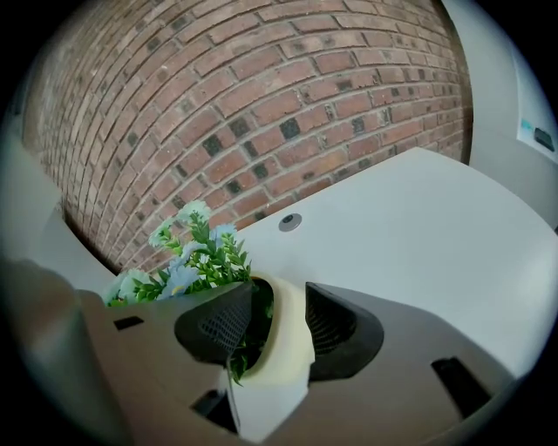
From where the picture was taken, the spot at pixel (354, 239) is about 203 millimetres away.
The distance between the lens and the spot at pixel (325, 290) is 79 millimetres.
The spot at pixel (180, 114) and the spot at pixel (232, 191) are 236 millimetres apart.
The picture puts the spot at pixel (215, 147) at a depth of 275 millimetres.
The camera depth at the spot at pixel (232, 191) is 344 millimetres.
Looking through the camera, the spot at pixel (343, 163) is about 330 millimetres away.
A straight line from the spot at pixel (343, 163) to the spot at pixel (251, 111) would be 270 millimetres long.
Seen from the camera, the spot at pixel (180, 114) lies at a depth of 211 millimetres.
